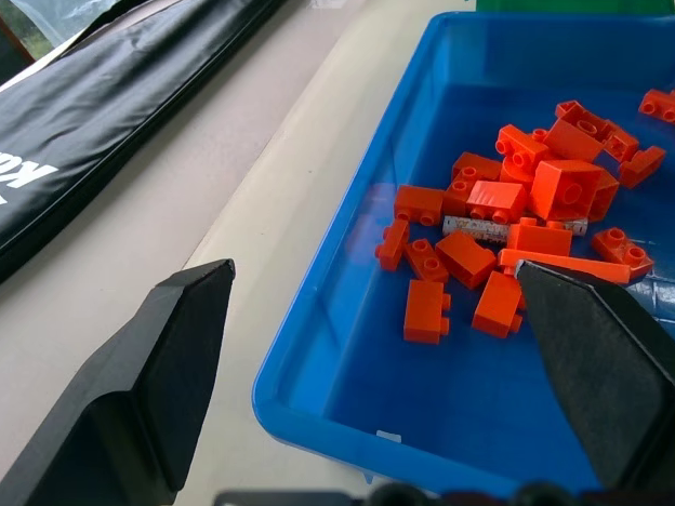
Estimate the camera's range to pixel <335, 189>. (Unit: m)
0.291m

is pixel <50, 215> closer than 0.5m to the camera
yes

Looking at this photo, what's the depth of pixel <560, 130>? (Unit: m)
0.235m

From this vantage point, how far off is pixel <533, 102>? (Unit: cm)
32.3cm

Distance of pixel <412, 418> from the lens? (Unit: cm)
19.3cm

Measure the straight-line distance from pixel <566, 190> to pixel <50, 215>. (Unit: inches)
12.2in

